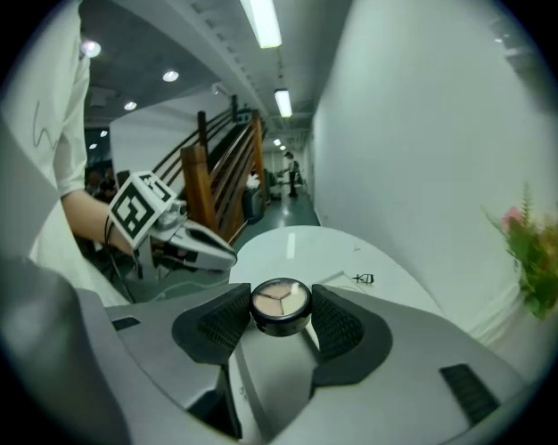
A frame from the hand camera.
depth to the round makeup compact at (280, 304) ... 89 mm.
depth at pixel (264, 276) ... 396 mm.
distance from camera to pixel (178, 244) ... 154 mm.
pixel (173, 149) or pixel (271, 136) farther away ... Pixel (271, 136).
pixel (228, 331)-to-pixel (218, 179) depth gap ... 1474 mm.
